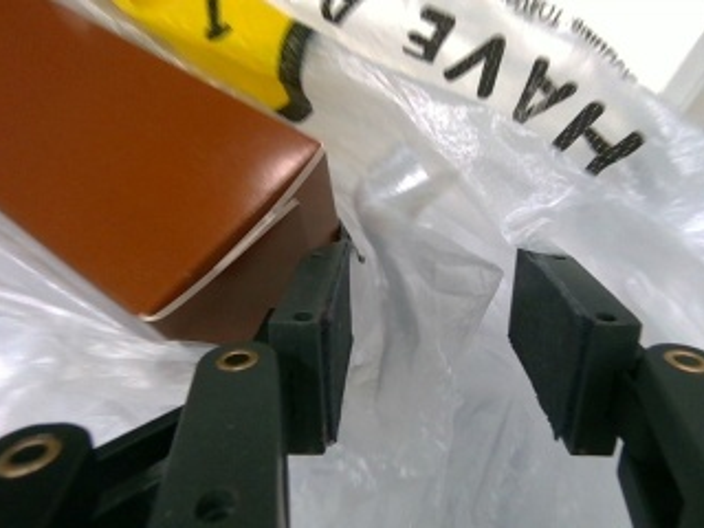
Operator: Estimate the camera's range to point (595, 427). Give it in millimeters. Number only.
Robot: 70
Operator: Estimate depth: point (117, 267). Give it in millimeters. Number only.
Robot: 86
Operator: What's the depth to point (656, 414) (millimeters)? Number only.
Robot: 57
Operator: Say which is nearer to the lens: point (507, 359) or point (148, 203).
Robot: point (148, 203)
Operator: What distance is point (49, 201) from the camera at (millimeters)? Number only.
Robot: 100
